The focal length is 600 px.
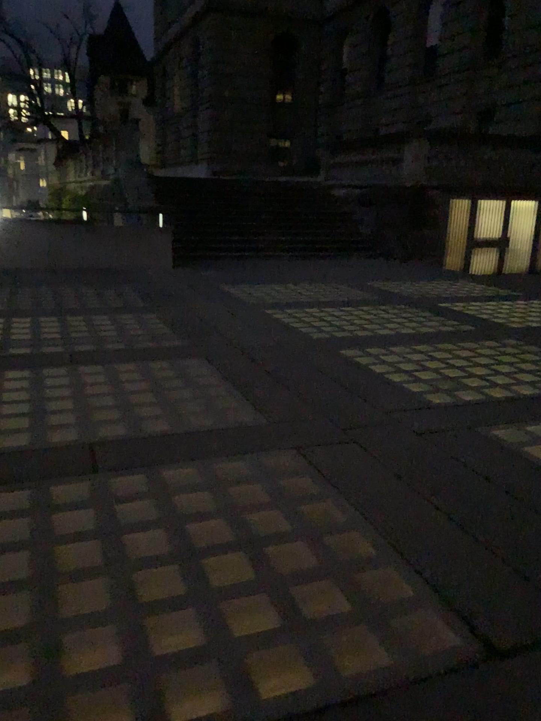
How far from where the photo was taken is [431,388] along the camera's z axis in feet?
15.6

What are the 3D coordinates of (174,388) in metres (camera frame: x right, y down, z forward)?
(-0.70, 0.27, 4.46)

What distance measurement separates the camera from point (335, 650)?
6.42ft

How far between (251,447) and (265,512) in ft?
2.45

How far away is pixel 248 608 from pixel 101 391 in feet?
8.30

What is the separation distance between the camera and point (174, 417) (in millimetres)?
3922

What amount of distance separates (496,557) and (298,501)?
91 cm

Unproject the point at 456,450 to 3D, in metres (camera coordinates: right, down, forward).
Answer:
(1.12, 0.59, 3.59)

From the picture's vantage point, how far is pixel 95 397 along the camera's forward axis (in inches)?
165

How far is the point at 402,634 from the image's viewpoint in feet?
6.72

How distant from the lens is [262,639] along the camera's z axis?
200 cm

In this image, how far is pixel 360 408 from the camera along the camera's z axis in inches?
168

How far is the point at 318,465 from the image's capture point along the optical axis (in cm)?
333

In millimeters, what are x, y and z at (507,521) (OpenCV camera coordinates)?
(1110, 787, 2803)

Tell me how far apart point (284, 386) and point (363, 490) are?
1.69 meters

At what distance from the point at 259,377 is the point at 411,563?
2.55 m

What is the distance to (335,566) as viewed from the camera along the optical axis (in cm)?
241
